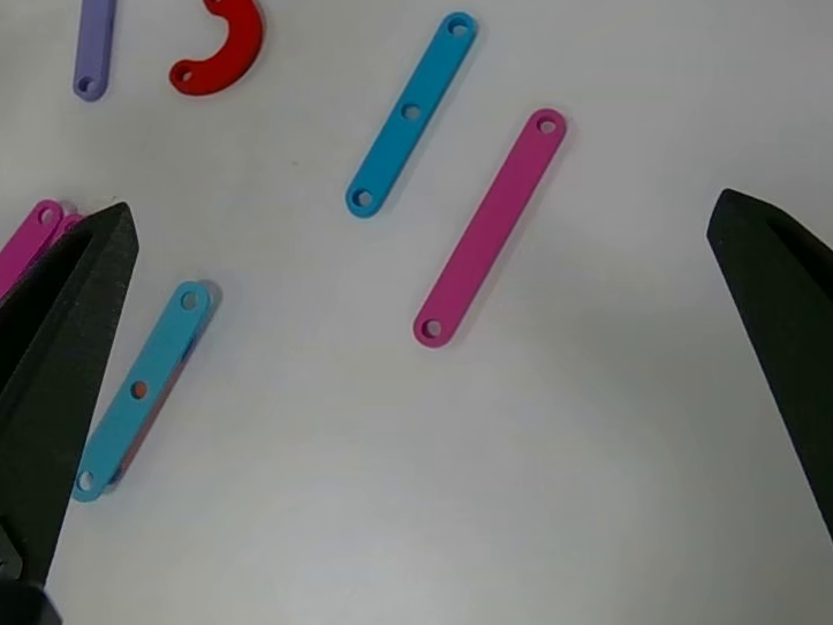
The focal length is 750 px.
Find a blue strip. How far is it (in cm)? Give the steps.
Position in the image: (399, 136)
Edges: (355, 215), (467, 14)
Size in the image = √((467 − 355)² + (215 − 14)²) = 230 px
True size ≈ 12.0 cm
Depth = focal length × true size / size in the image = 750 × 12.0 / 230 = 39.1 cm
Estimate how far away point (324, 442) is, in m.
0.35
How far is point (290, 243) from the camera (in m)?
0.39
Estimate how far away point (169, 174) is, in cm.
41.2
